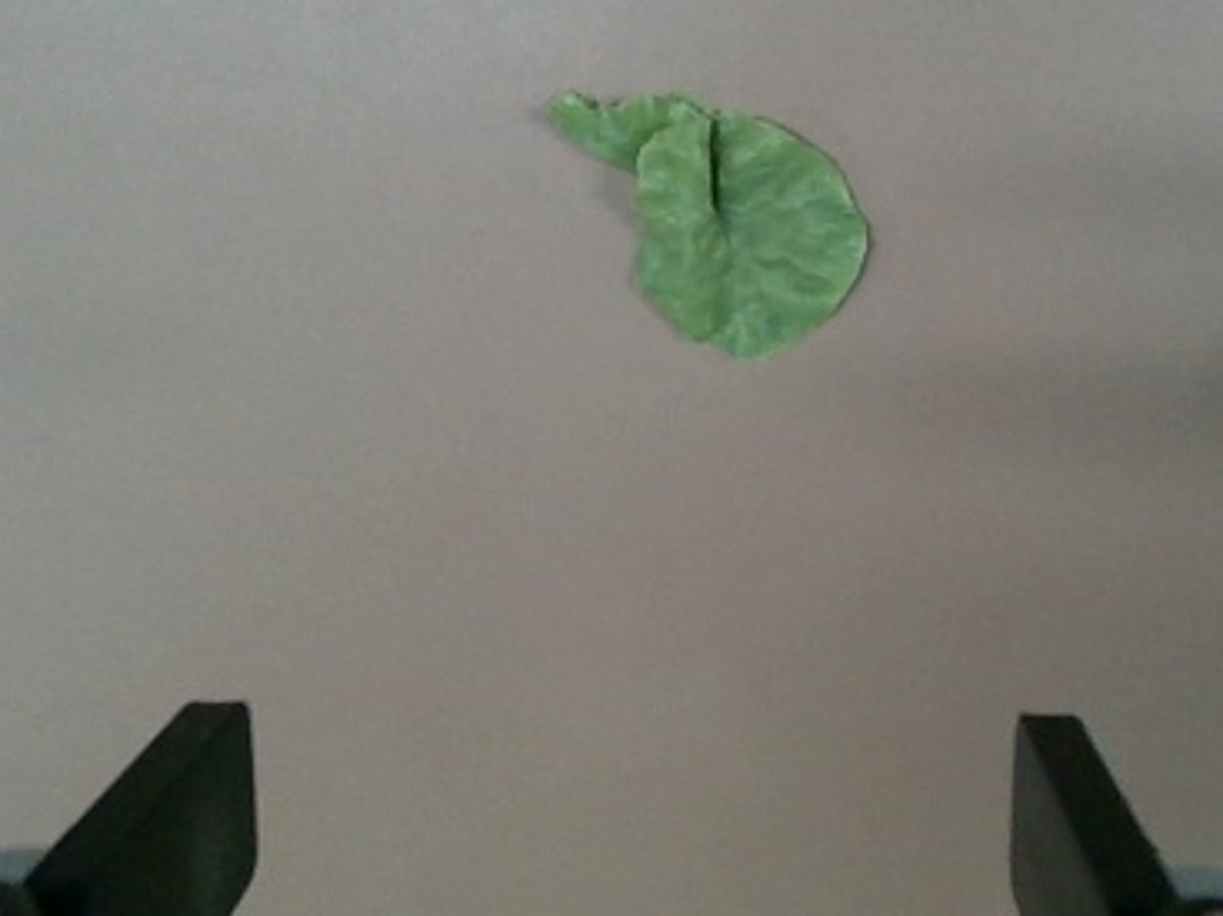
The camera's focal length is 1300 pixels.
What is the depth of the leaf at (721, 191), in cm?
56.5
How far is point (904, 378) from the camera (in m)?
0.58
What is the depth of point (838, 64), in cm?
55.3
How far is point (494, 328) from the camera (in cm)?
58.5
